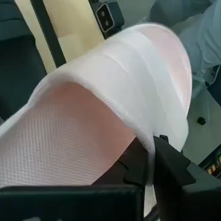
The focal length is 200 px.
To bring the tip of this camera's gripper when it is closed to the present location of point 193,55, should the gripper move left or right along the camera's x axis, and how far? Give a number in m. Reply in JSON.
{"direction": "right", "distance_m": 0.273}

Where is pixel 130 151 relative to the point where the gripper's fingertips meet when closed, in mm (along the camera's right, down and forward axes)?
(-14, -3, -23)

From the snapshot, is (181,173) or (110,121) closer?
(181,173)

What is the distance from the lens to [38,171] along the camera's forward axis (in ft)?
0.377

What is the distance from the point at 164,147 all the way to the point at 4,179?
81 millimetres

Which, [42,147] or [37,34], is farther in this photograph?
[37,34]

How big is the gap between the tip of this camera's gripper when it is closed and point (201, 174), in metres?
0.046

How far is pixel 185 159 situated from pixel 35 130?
0.081 m

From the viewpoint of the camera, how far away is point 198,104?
1.665m

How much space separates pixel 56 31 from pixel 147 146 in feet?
1.165

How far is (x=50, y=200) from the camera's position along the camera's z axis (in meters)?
0.036

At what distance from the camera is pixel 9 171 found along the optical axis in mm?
106

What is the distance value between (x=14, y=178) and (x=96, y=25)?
1.217 feet

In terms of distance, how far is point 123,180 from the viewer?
0.201 feet

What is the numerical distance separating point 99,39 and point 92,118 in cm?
32.0

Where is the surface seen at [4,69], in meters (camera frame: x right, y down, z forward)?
(-0.137, -0.054, 0.273)

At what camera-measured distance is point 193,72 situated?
2.445ft

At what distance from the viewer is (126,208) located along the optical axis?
0.039 metres

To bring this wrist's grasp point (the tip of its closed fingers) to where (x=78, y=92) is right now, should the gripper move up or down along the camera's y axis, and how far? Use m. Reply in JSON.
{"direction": "up", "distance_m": 0.031}

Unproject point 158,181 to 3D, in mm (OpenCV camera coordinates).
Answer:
(20, 29, 79)

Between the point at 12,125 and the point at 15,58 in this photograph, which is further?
the point at 15,58

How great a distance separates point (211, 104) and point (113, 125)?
183.7cm

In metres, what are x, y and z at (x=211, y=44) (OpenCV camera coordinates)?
(0.327, -0.215, 0.611)

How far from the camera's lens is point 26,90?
283mm

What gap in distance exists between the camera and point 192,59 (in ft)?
2.273

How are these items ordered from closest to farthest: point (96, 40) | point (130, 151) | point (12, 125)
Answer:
point (130, 151) < point (12, 125) < point (96, 40)

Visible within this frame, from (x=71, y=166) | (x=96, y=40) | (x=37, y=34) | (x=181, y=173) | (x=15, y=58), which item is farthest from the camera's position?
(x=96, y=40)
